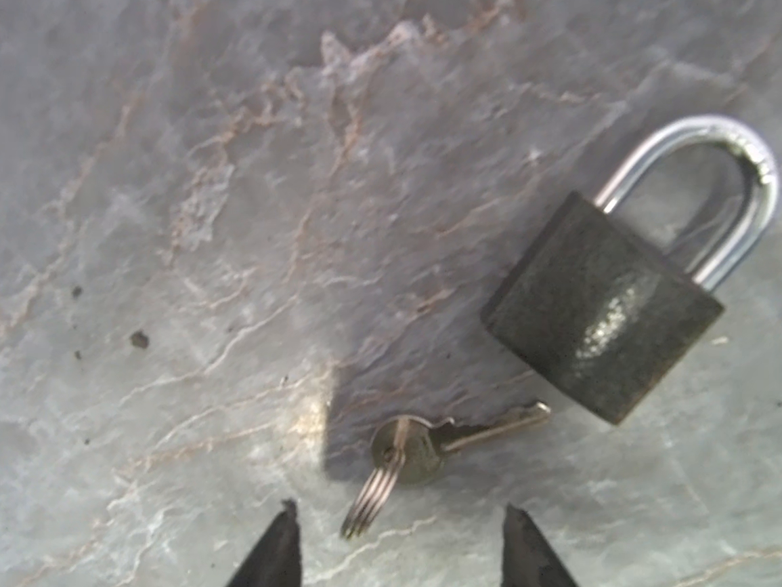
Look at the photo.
(1) Measuring in pixels up from the bottom edge of the photo, is the padlock at a greater height than the small key @ (411, 447)?
Solution: yes
(2) Moving the center of a region of interest from the padlock over to the small key @ (411, 447), is the horizontal move to the right or left?
Solution: left
(3) Which direction would be a mistaken instruction for sliding from the padlock over to the small key @ (411, 447) in this image, right or left?
Solution: right
(4) If a level laser beam moves upward across the image from its bottom, which of the small key @ (411, 447) or the padlock does it cross first?
Solution: the small key
